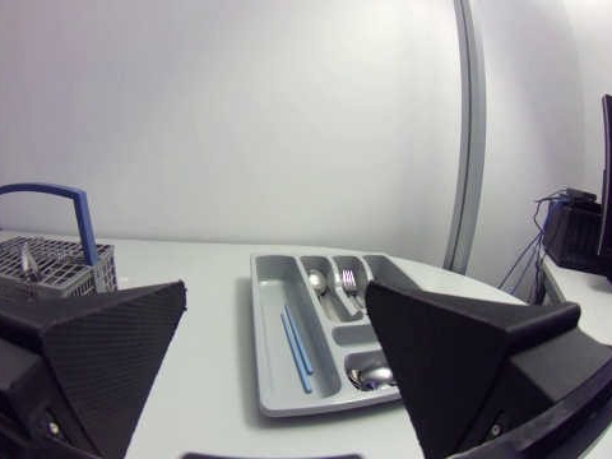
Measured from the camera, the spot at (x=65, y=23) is 49.1 cm away.
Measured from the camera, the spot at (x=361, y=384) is 29.6 cm away.
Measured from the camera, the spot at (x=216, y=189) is 75.8 cm away.
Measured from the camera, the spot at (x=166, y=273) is 55.3 cm away.
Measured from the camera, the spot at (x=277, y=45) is 67.9 cm away.
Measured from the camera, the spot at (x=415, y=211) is 90.4 cm away.
